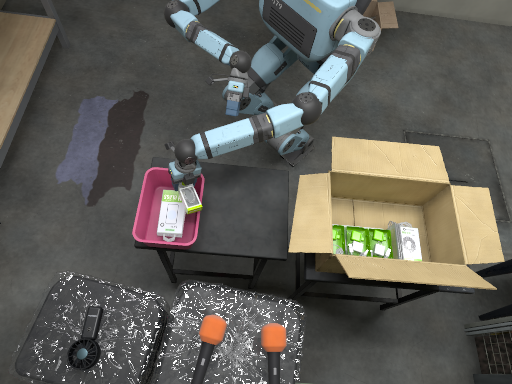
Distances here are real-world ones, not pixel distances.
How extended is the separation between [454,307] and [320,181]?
1364 mm

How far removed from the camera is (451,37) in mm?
3071

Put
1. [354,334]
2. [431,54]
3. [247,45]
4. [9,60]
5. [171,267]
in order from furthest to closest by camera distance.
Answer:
1. [431,54]
2. [247,45]
3. [9,60]
4. [354,334]
5. [171,267]

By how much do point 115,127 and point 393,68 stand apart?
2109 millimetres

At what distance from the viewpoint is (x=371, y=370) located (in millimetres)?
1866

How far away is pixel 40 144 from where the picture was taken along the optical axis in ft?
7.291

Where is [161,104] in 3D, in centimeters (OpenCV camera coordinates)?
(-63.6, -58.9, 244.9)

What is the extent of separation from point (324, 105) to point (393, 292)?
4.408 ft

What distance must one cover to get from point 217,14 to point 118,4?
2.506ft

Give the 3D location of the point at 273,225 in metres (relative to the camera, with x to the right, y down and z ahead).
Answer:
(0.066, 0.127, 1.382)

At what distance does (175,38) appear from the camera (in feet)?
8.941

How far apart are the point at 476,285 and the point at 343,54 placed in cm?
83.1

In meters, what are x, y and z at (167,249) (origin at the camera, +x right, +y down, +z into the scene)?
(-0.317, 0.206, 1.302)

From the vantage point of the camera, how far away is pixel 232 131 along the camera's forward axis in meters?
1.100

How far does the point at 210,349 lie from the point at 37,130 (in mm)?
1929

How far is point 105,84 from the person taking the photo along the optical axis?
2471 millimetres

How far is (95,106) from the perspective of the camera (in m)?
2.385

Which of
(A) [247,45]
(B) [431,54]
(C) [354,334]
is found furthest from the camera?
(B) [431,54]

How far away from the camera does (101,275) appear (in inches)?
75.84

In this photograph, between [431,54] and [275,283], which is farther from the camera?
[431,54]

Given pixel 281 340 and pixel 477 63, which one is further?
pixel 477 63

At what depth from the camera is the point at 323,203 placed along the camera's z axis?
1253 mm

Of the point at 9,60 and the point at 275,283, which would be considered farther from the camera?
the point at 9,60
